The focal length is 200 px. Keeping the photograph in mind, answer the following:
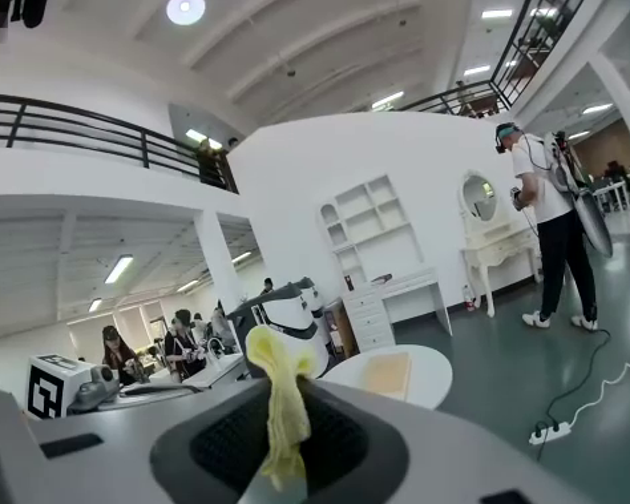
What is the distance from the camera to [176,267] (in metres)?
4.350

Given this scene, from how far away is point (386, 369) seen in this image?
59.8 centimetres

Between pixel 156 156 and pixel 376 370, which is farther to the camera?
pixel 156 156

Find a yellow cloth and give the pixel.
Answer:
[265, 349]

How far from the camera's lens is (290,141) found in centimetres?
289.9

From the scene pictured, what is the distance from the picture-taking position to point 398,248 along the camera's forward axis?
98.67 inches

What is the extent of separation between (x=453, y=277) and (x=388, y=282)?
1.048 m

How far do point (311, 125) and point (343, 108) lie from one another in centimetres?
400.7

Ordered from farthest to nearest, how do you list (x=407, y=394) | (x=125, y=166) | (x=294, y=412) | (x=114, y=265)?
1. (x=114, y=265)
2. (x=125, y=166)
3. (x=407, y=394)
4. (x=294, y=412)

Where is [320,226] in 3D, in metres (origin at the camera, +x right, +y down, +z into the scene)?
(0.084, -0.345, 2.765)

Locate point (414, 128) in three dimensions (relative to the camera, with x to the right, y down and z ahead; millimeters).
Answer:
(1343, -1663, 2447)

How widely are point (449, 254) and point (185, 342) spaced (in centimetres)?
327.4

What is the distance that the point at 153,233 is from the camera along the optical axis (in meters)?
2.452

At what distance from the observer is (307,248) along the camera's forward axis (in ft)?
9.246

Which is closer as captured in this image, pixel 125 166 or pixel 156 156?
pixel 125 166

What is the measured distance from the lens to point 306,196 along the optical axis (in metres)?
2.828

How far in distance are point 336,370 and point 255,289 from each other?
4.791 meters

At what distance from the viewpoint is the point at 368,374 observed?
60.0 centimetres
